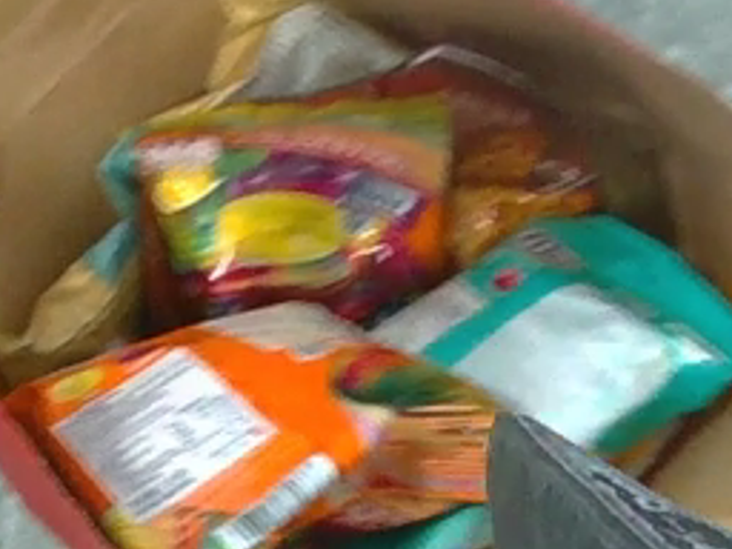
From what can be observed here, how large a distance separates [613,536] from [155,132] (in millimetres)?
363

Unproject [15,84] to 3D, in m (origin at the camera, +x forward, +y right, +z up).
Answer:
(0.440, -0.141, 0.076)

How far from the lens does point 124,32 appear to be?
457 mm

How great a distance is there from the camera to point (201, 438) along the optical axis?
0.336 meters

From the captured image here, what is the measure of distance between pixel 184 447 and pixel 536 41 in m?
0.171

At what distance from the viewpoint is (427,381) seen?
0.337m

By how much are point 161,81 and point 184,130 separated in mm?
42

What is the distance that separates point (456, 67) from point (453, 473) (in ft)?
0.547

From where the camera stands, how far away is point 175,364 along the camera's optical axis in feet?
1.206

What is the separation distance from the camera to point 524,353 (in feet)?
1.234

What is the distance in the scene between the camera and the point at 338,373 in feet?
1.131

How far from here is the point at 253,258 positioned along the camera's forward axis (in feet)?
1.412

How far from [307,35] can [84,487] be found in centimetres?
21.9

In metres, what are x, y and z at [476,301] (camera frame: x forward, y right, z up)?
(0.413, 0.039, -0.010)

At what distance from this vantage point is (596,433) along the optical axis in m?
0.349

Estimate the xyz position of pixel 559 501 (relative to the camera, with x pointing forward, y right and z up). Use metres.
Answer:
(0.128, 0.021, -0.026)

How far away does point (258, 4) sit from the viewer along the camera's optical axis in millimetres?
469

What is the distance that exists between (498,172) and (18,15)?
7.86 inches
